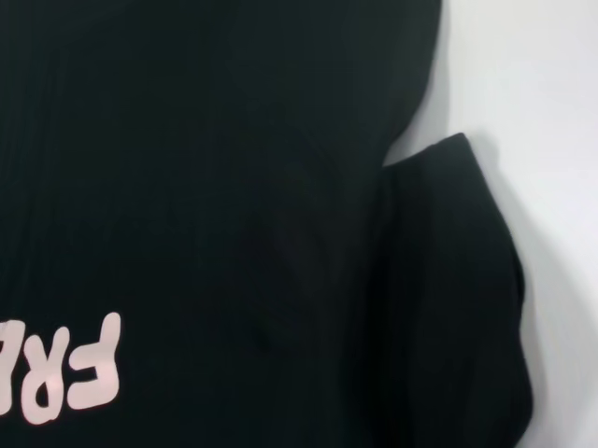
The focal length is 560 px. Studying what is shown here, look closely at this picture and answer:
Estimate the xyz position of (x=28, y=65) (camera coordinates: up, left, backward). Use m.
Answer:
(0.123, 0.212, -0.438)

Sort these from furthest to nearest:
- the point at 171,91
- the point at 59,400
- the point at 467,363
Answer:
the point at 171,91
the point at 59,400
the point at 467,363

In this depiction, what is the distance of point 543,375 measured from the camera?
0.641ft

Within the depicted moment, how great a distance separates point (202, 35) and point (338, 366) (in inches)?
9.11

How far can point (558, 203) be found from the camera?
0.702 ft

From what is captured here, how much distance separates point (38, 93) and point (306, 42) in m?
0.22

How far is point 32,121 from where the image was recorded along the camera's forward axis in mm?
406

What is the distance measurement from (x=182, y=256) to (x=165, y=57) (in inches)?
5.58

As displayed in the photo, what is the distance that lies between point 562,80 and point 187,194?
0.19 meters

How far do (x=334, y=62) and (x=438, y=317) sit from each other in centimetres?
14.5

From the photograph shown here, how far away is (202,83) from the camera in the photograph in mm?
334

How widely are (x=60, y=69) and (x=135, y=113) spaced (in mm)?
102

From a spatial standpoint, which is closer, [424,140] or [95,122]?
[424,140]

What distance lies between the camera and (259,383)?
0.806 feet

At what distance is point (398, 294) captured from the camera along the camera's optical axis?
0.23 m

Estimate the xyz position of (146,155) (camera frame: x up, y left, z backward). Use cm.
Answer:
(4.2, 9.4, -33.5)

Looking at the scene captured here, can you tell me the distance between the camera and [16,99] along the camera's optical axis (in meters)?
0.43

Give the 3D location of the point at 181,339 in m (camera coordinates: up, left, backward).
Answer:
(-0.055, 0.059, -0.274)

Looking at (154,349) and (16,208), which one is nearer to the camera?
(154,349)

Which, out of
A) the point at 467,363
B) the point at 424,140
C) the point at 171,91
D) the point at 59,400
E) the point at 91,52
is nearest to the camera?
the point at 467,363

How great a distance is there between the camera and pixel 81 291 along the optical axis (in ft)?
1.05

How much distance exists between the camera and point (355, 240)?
23.0 centimetres

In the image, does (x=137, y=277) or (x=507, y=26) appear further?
(x=137, y=277)
